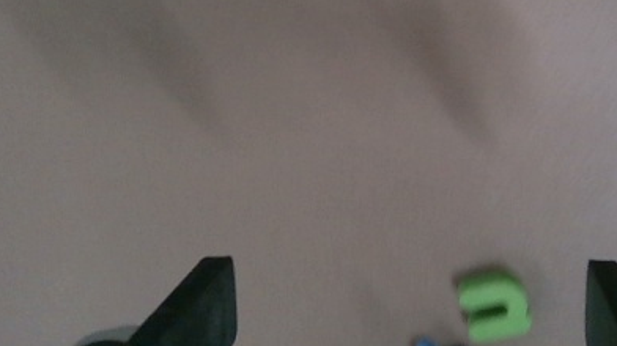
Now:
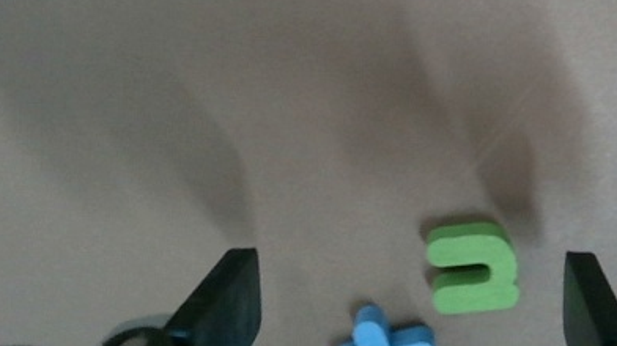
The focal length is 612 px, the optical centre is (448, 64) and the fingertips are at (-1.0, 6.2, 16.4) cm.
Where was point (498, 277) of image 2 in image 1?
[513, 313]
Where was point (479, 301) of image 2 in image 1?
[501, 331]
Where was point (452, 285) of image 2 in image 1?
[481, 321]
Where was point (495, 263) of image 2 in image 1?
[510, 303]
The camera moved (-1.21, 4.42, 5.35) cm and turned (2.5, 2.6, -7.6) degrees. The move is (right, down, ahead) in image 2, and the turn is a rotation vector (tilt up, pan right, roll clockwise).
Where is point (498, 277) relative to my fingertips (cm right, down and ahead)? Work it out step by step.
In image 1: (513, 313)
Lens distortion: small
Without the rotation = (513, 313) rotated by (-2.5, -2.6, 7.6) degrees = (450, 349)
Parallax in y = 349 - 277 = 72 px
Pixels from centre = 349 - 64 = 285 px
Depth = (focal length * move down - pixels from centre * move ahead) / parallax = (612 * 4.42 - 285 * 5.35) / 72 = (2705.04 - 1524.75) / 72 = 1180.29 / 72 = 16.4 cm
Right of the camera = (x - centre x) * depth / focal length = (498 - 448) * 16.4 / 612 = 1.3 cm
Down from the camera = (y - centre y) * depth / focal length = (277 - 64) * 16.4 / 612 = 5.7 cm
Offset = (right, down, depth) - fingertips = (1.3, 5.7, 16.4) - (-1.0, 6.2, 16.4) = (2.3, -0.5, 0.0) cm
Between the fingers? maybe
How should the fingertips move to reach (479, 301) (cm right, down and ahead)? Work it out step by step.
In image 1: (501, 331)
Lens distortion: small
Without the rotation = (501, 331) rotated by (-2.5, -2.6, 7.6) degrees = (436, 366)
Parallax in y = 366 - 301 = 65 px
Pixels from centre = 366 - 64 = 302 px
Depth = (focal length * move down - pixels from centre * move ahead) / parallax = (612 * 4.42 - 302 * 5.35) / 65 = (2705.04 - 1615.7) / 65 = 1089.34 / 65 = 16.8 cm
Right of the camera = (x - centre x) * depth / focal length = (479 - 448) * 16.8 / 612 = 0.9 cm
Down from the camera = (y - centre y) * depth / focal length = (301 - 64) * 16.8 / 612 = 6.5 cm
Offset = (right, down, depth) - fingertips = (0.9, 6.5, 16.8) - (-1.0, 6.2, 16.4) = (1.9, 0.3, 0.4) cm
Between the fingers? yes
